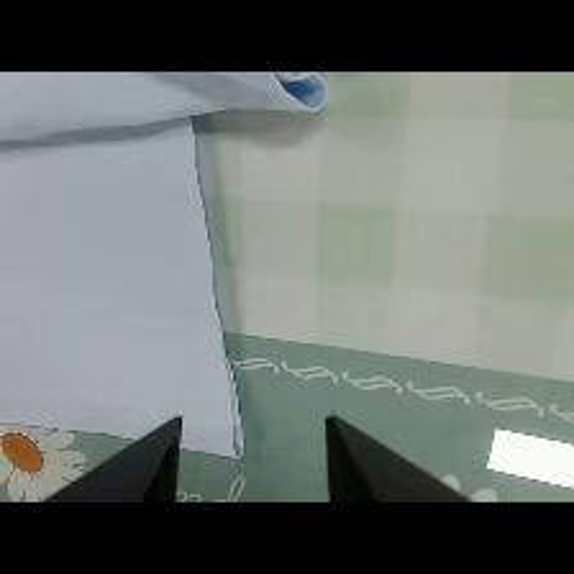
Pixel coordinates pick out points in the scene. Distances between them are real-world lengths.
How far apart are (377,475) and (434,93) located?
0.19 m

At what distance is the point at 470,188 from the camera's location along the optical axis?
0.27 metres

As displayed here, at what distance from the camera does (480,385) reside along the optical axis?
30.9 cm

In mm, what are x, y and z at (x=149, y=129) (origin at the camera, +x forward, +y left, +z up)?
(306, 52, 99)

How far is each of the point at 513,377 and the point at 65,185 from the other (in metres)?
0.27

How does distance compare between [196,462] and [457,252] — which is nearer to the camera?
[457,252]

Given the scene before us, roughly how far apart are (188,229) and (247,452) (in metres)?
0.15

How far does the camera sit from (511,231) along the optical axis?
0.27 meters

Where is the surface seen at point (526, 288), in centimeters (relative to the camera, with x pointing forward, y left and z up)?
(28.1, -13.2, 1.5)

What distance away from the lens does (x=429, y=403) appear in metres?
0.32

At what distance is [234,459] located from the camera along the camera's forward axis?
15.34 inches

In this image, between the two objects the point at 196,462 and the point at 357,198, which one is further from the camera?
the point at 196,462

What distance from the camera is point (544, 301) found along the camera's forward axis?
0.922 ft

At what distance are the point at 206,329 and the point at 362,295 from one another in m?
0.10

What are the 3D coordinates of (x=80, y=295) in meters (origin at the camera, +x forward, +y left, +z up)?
(0.371, 0.106, 0.015)

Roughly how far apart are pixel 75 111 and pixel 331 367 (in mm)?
193

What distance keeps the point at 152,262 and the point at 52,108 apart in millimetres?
96

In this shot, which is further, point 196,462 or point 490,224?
point 196,462

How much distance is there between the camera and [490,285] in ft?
0.94

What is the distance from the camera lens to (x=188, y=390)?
1.224 feet

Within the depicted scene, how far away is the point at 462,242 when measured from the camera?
28.1 centimetres
